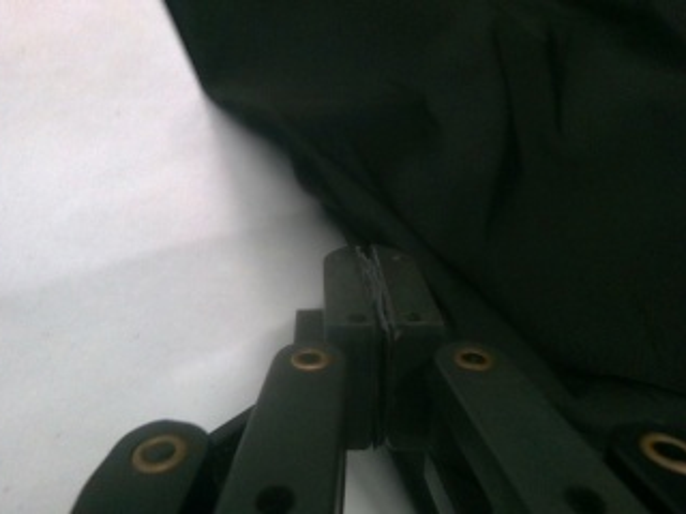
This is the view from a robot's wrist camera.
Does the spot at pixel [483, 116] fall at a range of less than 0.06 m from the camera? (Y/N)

N

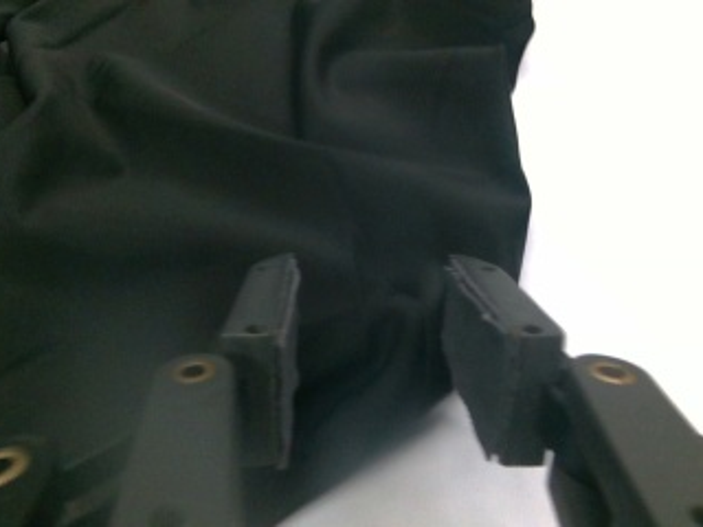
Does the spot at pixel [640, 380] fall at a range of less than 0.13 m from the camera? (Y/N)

Y

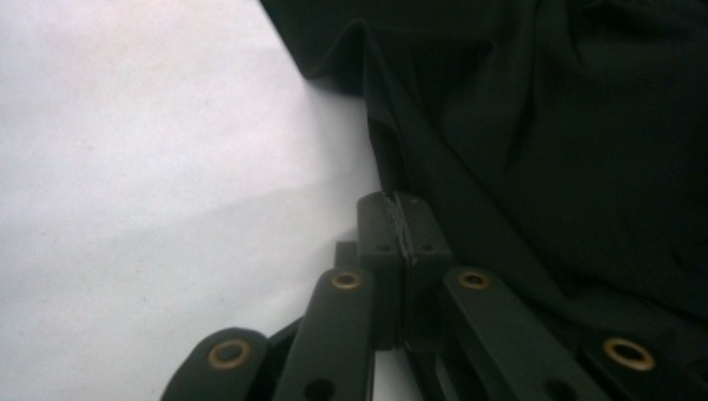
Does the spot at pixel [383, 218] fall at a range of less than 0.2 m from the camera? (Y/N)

Y

